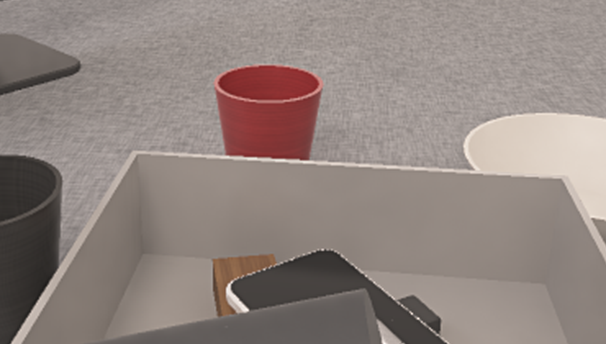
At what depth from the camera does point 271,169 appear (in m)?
0.473

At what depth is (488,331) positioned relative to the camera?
0.452 meters

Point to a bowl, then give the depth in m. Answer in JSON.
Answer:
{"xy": [596, 167], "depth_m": 0.617}

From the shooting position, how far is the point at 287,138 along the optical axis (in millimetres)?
543

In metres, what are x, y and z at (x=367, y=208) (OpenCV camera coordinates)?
(0.038, 0.022, 0.481)

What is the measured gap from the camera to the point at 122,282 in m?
0.461

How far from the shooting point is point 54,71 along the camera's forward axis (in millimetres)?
791

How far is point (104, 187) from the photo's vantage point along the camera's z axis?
23.25 inches

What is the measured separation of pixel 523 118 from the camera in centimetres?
62.7

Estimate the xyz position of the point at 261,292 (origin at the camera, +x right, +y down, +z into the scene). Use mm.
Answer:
(-23, 63, 422)

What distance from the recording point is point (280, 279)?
0.433 meters
